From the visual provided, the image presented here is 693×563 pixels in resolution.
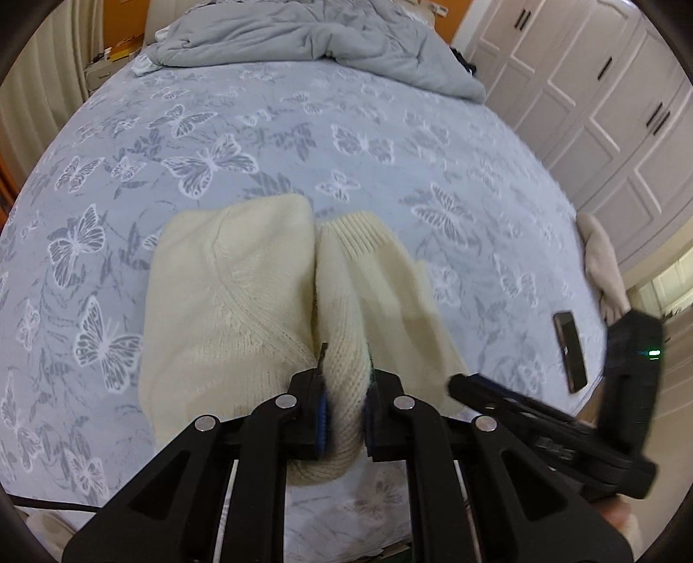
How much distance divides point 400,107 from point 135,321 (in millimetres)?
797

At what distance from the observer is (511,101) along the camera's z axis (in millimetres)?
1377

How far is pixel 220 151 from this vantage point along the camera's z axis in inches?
15.12

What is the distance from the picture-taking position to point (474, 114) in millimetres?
844

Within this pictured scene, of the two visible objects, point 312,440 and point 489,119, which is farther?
point 489,119

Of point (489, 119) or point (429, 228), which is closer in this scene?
point (429, 228)

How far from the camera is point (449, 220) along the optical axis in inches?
17.02

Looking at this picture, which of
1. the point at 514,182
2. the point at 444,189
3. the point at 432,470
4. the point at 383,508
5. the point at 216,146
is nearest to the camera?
the point at 432,470

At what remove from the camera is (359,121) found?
0.531 meters

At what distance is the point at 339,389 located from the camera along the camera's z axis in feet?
0.308

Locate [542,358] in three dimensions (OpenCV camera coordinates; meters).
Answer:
(0.333, 0.128, 0.351)

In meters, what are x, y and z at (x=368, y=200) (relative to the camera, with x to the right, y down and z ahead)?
(0.034, -0.129, 0.403)

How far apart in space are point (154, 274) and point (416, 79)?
3.546 ft

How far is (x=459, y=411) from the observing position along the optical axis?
0.274 m

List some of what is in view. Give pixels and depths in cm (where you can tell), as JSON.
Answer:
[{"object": "beige cloth", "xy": [604, 269]}, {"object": "cream knit sweater", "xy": [243, 295]}, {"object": "crumpled grey duvet", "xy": [312, 39]}, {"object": "butterfly bed sheet", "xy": [390, 151], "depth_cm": 49.2}, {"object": "dark phone", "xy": [571, 351], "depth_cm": 36.7}]

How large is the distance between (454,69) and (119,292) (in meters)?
1.474

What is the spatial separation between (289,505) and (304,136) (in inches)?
22.18

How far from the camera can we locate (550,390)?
32.6cm
